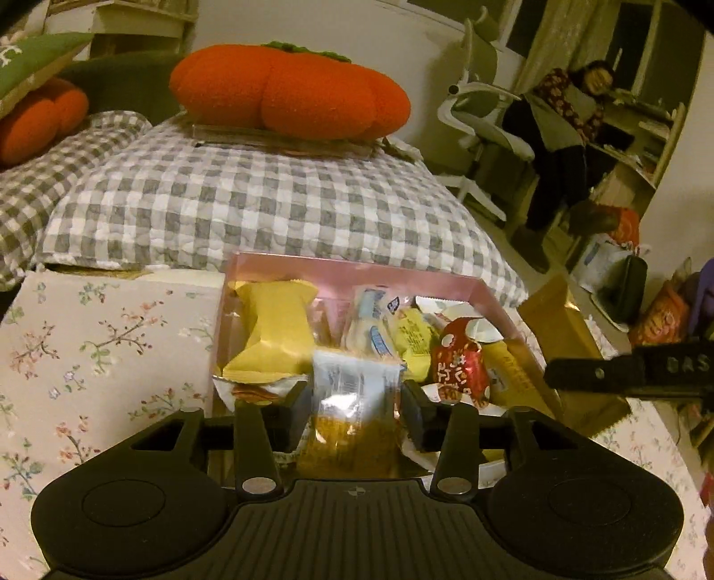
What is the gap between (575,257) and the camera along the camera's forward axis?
1.459 meters

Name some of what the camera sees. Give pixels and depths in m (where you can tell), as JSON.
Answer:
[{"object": "white office chair", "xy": [482, 115]}, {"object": "pink box", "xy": [357, 267], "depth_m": 0.292}, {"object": "grey checked cushion", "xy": [268, 209], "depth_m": 0.294}, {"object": "clear-and-orange snack packet", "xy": [353, 401]}, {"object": "seated person", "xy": [566, 133], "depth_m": 1.139}, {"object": "orange carrot plush", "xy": [289, 93], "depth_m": 0.305}]

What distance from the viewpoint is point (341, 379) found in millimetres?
145

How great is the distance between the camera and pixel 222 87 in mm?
293

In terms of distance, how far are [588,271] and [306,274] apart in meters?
1.617

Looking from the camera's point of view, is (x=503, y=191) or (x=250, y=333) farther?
(x=503, y=191)

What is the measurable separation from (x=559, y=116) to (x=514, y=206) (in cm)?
67.9

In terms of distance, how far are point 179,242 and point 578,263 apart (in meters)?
1.748

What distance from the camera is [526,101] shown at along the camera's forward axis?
1.260 m

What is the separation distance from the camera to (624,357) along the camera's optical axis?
0.118 metres

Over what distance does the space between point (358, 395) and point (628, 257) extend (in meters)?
1.578

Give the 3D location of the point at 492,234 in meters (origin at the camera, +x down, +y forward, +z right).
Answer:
(-0.357, 1.505, 0.660)

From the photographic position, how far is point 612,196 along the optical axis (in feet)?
4.161

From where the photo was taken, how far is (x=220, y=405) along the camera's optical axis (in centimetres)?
16.1

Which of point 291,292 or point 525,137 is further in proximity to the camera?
point 525,137

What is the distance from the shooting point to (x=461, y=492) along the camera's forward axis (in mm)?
57

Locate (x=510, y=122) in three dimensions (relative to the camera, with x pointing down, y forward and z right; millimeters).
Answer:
(-946, 1377, 778)

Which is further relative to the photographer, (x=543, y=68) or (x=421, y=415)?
(x=543, y=68)
